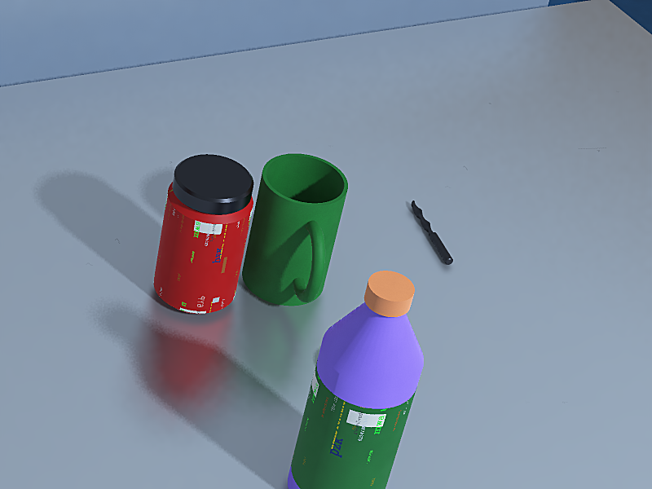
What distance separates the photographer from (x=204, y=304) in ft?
3.91

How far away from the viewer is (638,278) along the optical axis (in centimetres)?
135.2

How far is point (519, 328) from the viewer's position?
4.152ft

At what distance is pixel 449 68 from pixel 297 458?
2.067 feet

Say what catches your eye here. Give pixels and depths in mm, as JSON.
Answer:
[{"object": "bottle", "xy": [360, 393], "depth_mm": 987}, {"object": "jar", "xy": [204, 234], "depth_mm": 1148}]

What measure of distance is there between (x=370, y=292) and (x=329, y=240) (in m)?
0.24

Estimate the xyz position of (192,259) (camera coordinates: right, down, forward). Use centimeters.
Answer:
(-10.0, 1.1, 116.4)

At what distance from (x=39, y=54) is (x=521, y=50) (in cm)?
50.1

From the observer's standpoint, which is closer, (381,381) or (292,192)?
(381,381)

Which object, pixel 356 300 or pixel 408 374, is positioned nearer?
pixel 408 374

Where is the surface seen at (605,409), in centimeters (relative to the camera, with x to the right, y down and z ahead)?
(21.7, 12.9, 120.7)

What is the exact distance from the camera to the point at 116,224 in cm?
127.2

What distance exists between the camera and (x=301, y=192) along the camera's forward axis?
4.079 feet

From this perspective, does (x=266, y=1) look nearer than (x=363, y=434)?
No

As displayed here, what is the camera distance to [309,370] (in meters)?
1.18

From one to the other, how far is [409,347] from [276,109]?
0.51 meters

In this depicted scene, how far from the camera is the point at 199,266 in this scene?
116.7 cm

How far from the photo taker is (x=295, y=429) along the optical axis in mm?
1124
